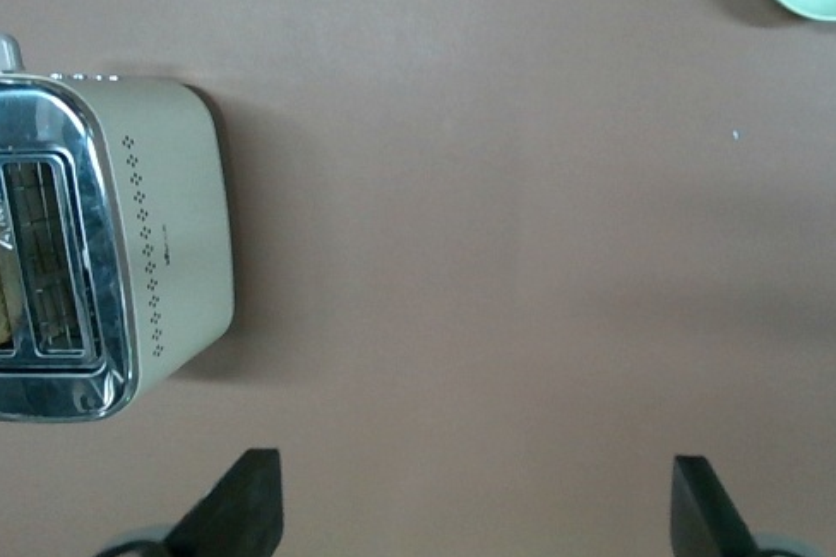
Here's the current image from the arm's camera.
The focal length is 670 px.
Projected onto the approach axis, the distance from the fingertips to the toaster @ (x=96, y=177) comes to 28.7 cm.
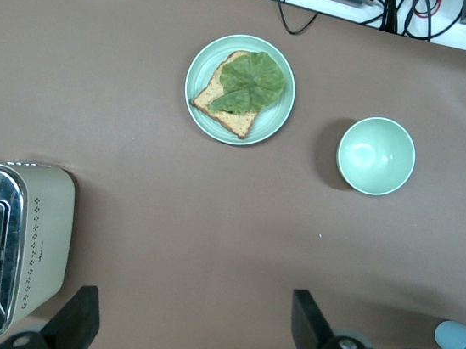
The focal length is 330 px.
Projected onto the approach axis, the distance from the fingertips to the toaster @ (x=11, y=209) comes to 28.3 cm.
